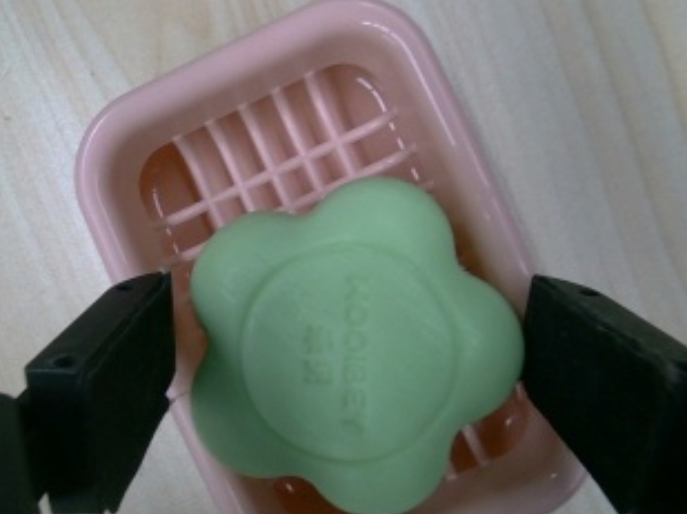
A gripper closing on the green flower-shaped soap needs an opening of about 58 mm.
